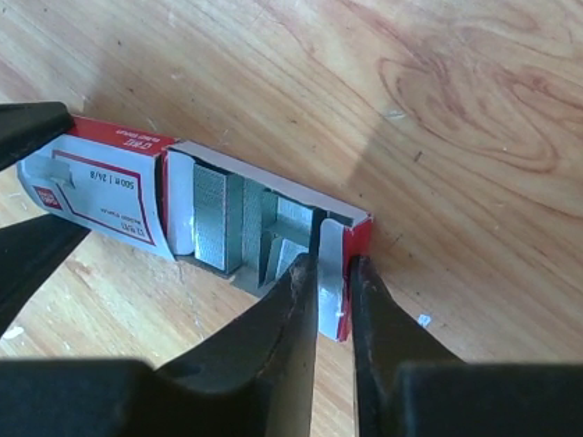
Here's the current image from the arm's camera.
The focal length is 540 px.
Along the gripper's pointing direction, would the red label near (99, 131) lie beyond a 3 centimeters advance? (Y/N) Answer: Y
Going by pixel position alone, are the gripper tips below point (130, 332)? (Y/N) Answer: N.
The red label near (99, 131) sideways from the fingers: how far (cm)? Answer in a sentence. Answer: The arm's lateral step to align the jaws with the red label near (99, 131) is 7.9 centimeters left.
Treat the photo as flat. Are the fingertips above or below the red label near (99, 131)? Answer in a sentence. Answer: The fingertips appear below the red label near (99, 131) in the photo.
